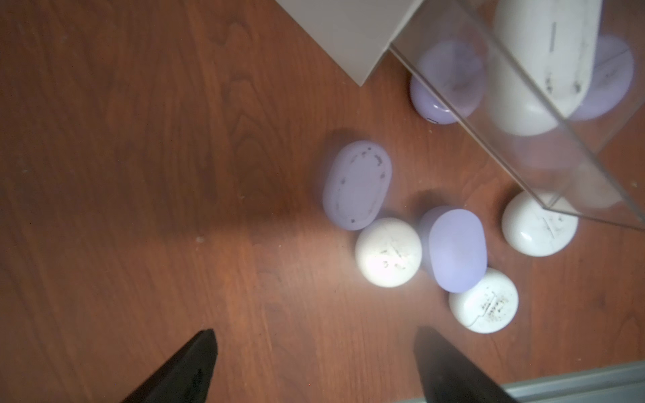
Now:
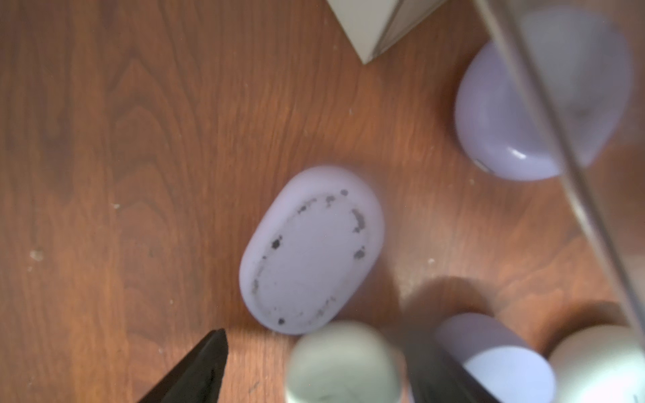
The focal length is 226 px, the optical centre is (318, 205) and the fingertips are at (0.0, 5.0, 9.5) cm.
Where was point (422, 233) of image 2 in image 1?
[411, 166]
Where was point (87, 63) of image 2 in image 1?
[218, 124]
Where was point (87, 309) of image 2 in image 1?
[232, 265]
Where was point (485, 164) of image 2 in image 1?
[434, 120]
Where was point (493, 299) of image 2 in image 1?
[461, 193]
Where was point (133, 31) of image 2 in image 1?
[240, 101]
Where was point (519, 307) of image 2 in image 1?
[476, 194]
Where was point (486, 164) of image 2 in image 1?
[434, 120]
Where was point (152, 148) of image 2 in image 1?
[257, 160]
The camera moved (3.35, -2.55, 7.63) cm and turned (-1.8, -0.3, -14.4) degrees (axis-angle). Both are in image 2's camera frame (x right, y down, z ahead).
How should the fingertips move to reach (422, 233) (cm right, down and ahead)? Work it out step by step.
In image 1: (411, 166)
Lens distortion: small, but non-square pixels can throw off triangulation
Estimated depth ≈ 9.8 cm
Right of the camera = (x - centre x) * depth / focal length = (422 - 318) * 9.8 / 226 = 4.5 cm
Down from the camera = (y - centre y) * depth / focal length = (233 - 205) * 9.8 / 226 = 1.2 cm
From the fingertips = (right, down, depth) - fingertips = (4.5, 1.2, 9.8) - (0.0, 5.0, 9.5) = (4.5, -3.8, 0.3) cm
Is that point where the fingertips would close? no
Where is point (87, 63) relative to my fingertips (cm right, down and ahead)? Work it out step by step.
In image 1: (218, 124)
Lens distortion: small
Without the rotation = (218, 124) rotated by (1.8, 0.3, 14.4) degrees = (242, 94)
Shift in x = 242 - 87 = 155 px
Pixels from centre = 242 - 318 = -76 px
Depth = (focal length * move right - pixels from centre * move ahead) / shift = (226 * 3.35 - (-76) * 7.63) / 155 = (757.1 - (-579.88)) / 155 = 1336.98 / 155 = 8.6 cm
Right of the camera ≈ -8.8 cm
Down from the camera ≈ -5.1 cm
From the fingertips = (right, down, depth) - fingertips = (-8.8, -5.1, 8.6) - (0.0, 5.0, 9.5) = (-8.8, -10.1, -0.9) cm
Is that point where the fingertips would close? no
